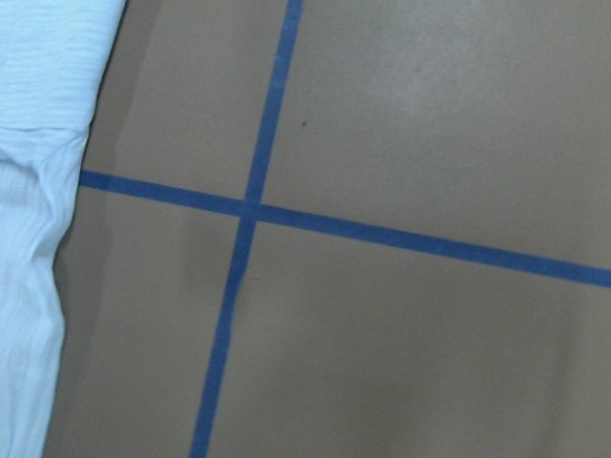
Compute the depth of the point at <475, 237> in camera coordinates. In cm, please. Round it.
25 centimetres.

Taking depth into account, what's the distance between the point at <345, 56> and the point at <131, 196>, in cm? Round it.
15 centimetres.

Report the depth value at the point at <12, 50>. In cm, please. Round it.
27 centimetres.

